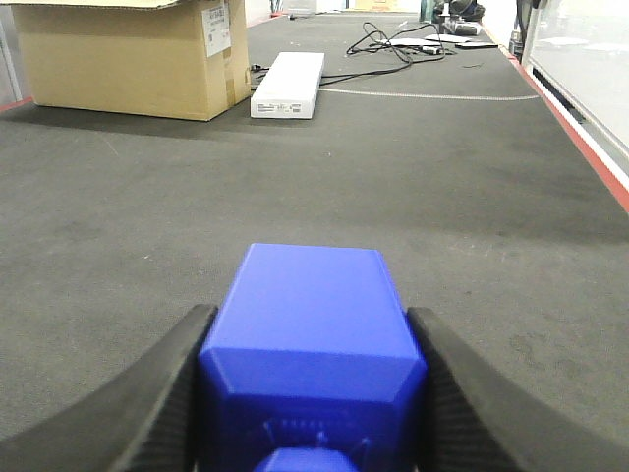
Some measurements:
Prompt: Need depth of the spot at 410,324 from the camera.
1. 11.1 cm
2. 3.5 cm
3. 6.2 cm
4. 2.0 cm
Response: 1

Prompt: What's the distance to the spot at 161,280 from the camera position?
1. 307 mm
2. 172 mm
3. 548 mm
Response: 3

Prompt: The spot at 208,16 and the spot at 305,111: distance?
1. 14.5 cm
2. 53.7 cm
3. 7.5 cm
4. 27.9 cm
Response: 4

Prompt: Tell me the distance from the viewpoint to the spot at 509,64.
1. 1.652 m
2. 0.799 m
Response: 1

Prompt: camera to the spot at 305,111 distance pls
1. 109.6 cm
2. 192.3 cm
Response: 1

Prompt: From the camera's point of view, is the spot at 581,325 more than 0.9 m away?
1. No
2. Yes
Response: 1

